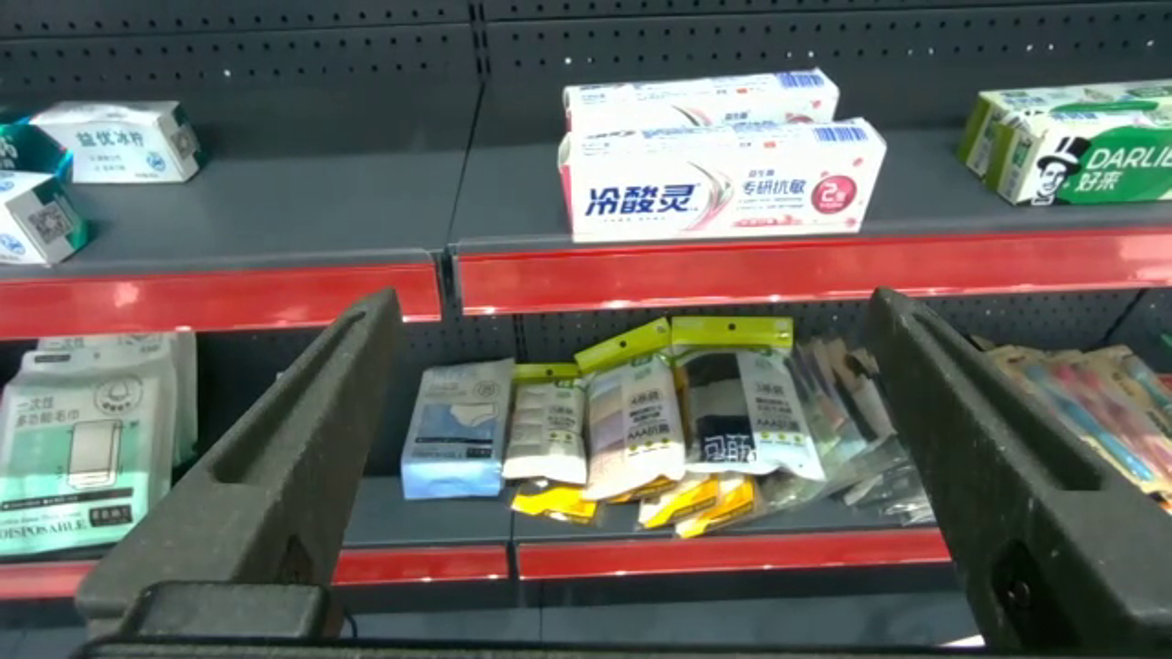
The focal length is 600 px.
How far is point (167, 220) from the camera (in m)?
0.420
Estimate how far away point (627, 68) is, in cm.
59.8
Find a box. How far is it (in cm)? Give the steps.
Position in the image: (746, 180)
Opposite edges: (565, 186), (876, 175)
Size in pixels = √((876 − 565)² + (186 − 175)²) = 311 px
Real size ≈ 18.1 cm
Distance = focal length × real size / size in pixels = 600 × 18.1 / 311 = 34.9 cm
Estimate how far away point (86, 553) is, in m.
0.679
